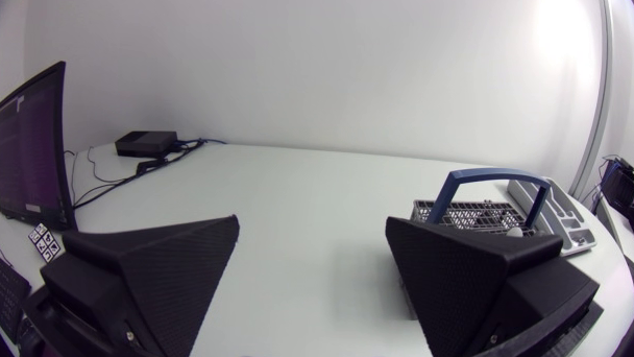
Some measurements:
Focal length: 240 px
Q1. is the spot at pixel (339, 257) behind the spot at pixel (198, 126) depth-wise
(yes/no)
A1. no

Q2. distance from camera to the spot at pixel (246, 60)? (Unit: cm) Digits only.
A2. 63.3

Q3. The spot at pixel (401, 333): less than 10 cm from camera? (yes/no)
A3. no

